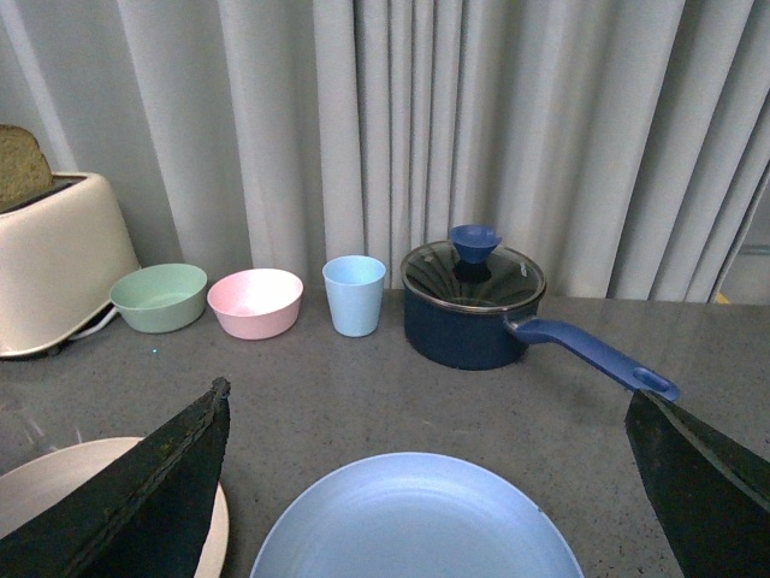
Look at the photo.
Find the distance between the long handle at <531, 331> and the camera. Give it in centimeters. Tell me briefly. The long handle at <531, 331> sits about 46.7 cm away.
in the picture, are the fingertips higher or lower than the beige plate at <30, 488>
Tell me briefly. In the picture, the fingertips appear higher than the beige plate at <30, 488>.
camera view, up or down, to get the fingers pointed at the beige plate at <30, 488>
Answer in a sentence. It has to go down to point at the beige plate at <30, 488>.
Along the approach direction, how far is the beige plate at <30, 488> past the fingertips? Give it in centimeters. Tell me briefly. 17.0 cm along the approach axis.
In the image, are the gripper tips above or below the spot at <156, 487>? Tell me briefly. The gripper tips appear above the spot at <156, 487> in the image.
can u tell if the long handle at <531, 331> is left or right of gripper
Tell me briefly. right
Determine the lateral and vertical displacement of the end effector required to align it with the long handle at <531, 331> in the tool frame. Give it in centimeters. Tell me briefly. Go 13.3 cm right and 19.5 cm down.
